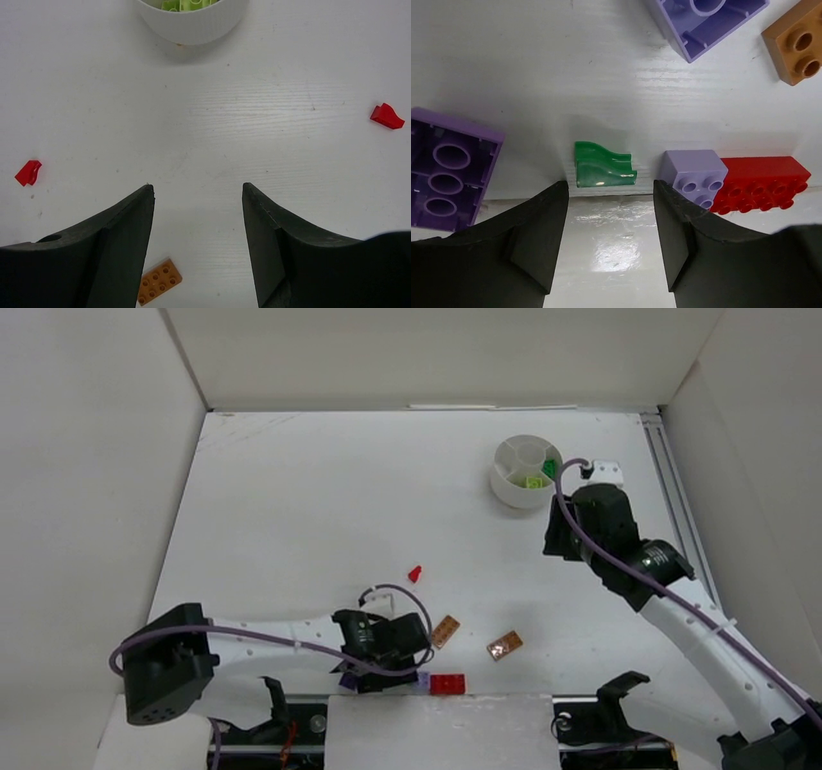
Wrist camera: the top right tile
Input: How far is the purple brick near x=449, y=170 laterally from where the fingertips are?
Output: 6.4 cm left
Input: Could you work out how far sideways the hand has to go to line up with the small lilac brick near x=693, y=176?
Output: 4.8 cm right
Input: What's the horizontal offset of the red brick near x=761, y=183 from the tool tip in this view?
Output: 9.5 cm right
